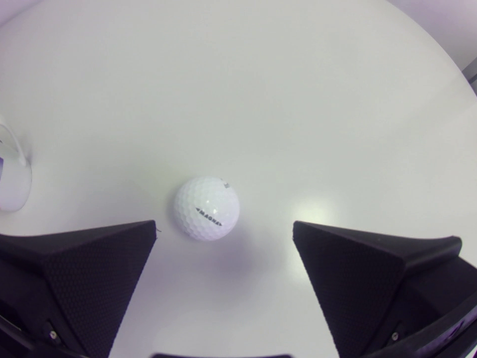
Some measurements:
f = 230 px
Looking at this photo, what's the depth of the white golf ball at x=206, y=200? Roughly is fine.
0.13 m, roughly.

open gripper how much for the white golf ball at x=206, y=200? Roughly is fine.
I'd estimate 0.04 m.

